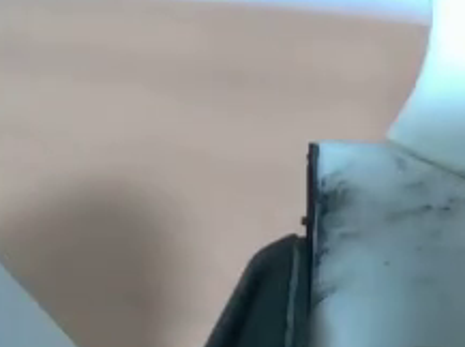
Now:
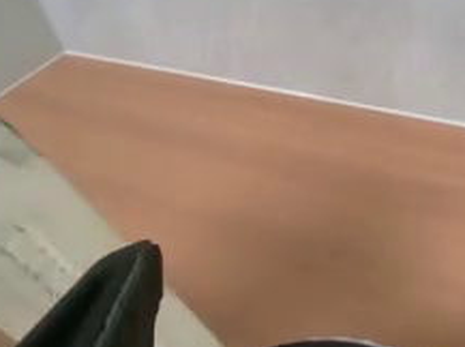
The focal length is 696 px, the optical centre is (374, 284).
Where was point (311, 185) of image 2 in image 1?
out of view
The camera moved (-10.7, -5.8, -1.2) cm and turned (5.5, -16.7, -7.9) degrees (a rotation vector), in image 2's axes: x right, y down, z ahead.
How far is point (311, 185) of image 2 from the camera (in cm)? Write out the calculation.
In image 1: out of view, so can't triangulate
Depth ≈ 76.3 cm
